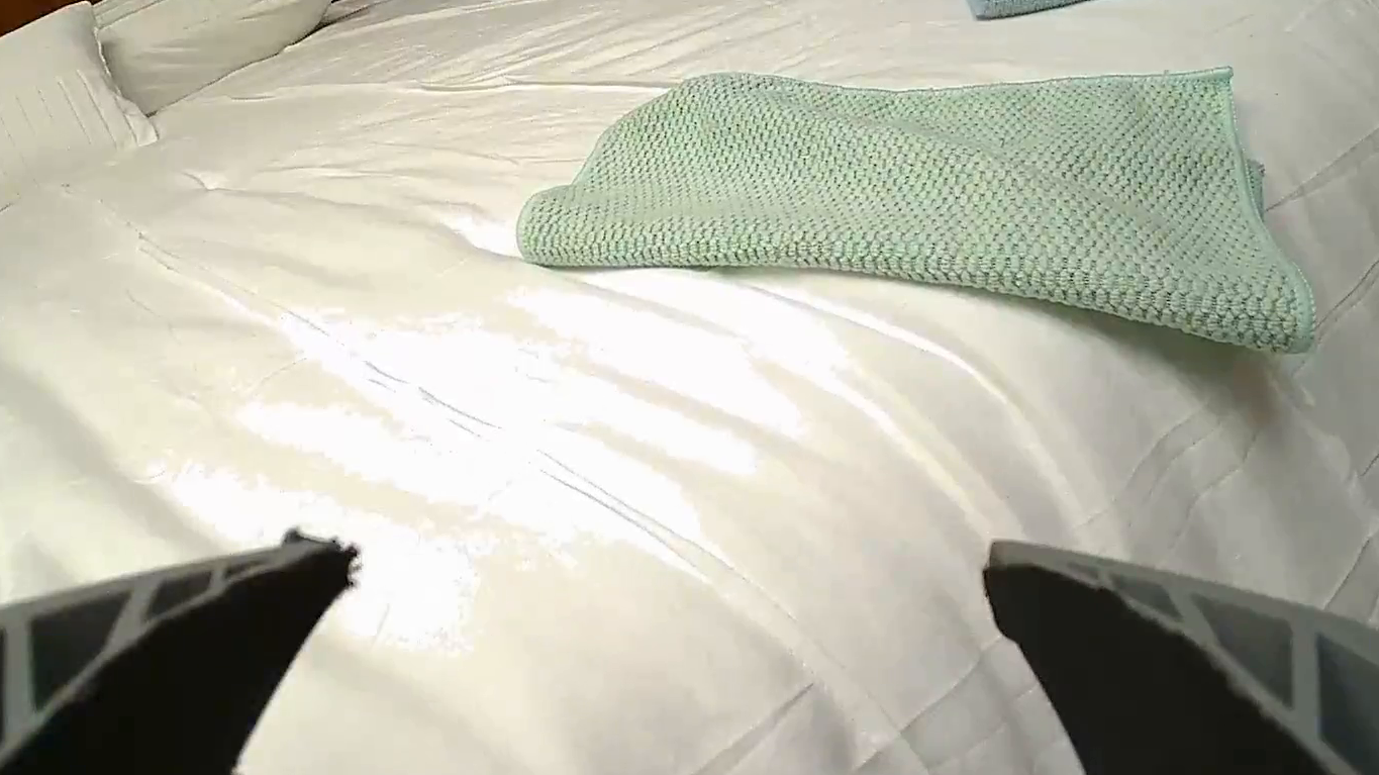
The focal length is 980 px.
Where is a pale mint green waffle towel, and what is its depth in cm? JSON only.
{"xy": [1103, 195], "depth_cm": 33.1}
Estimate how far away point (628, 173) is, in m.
0.41
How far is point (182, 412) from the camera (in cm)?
37.7
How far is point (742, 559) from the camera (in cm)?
25.0
